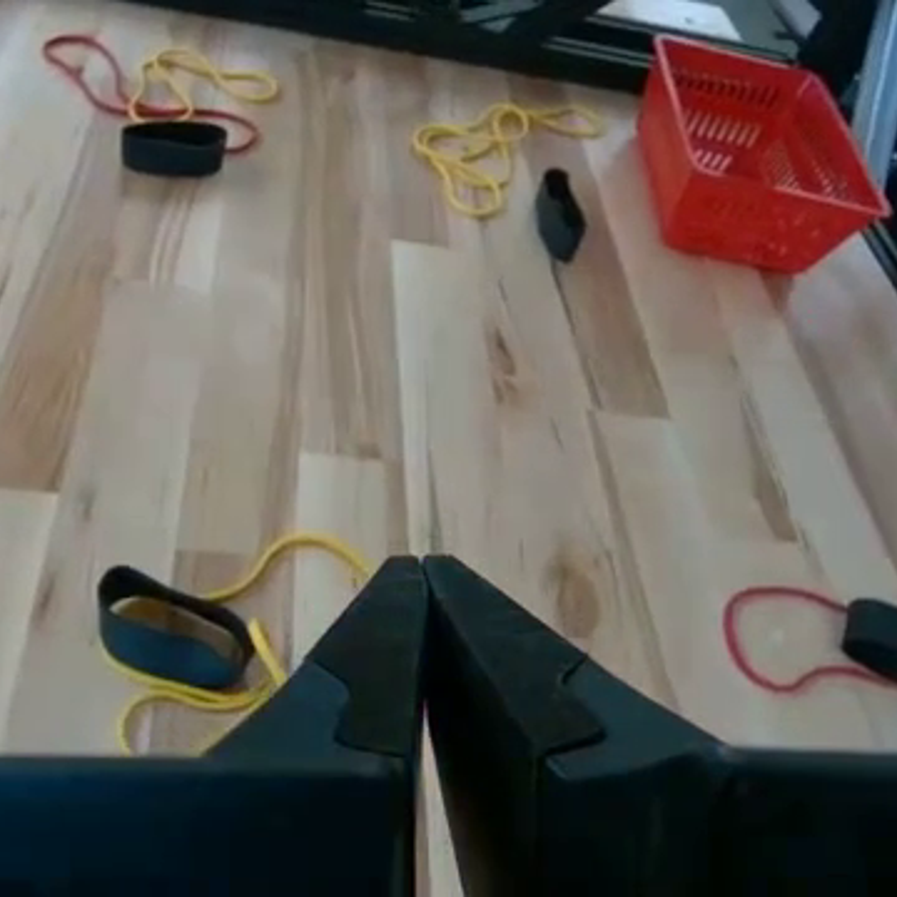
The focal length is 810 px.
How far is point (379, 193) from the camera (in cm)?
44.4
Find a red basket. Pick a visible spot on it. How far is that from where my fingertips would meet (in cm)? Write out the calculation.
Where the fingertips would meet: at (428, 596), depth ≈ 11.0 cm
Red basket: at (766, 195), depth ≈ 42.1 cm
Ahead = object depth - fingertip depth = 42.1 - 11.0 = 31.1 cm
Right of the fingertips ≈ 20.6 cm
Down from the fingertips ≈ -15.5 cm
Distance = sqrt(ahead^2 + right^2 + down^2) = sqrt(31.1^2 + 20.6^2 + (-15.5)^2) = 40.4 cm
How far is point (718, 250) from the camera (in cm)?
45.6
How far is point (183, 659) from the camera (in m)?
0.256
